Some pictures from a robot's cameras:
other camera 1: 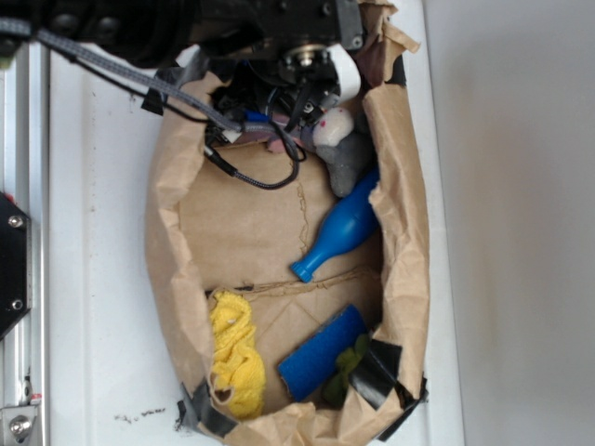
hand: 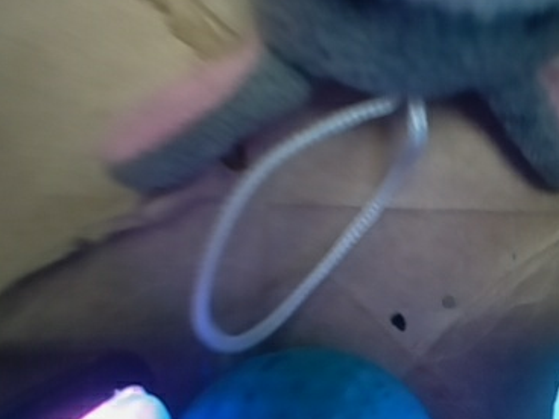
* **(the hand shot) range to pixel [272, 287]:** 7.8 centimeters
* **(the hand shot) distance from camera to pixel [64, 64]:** 7.4 centimeters
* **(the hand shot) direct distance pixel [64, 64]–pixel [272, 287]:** 4.5 centimeters
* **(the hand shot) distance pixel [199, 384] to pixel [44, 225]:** 3.4 centimeters
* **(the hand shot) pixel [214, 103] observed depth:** 5.9 centimeters
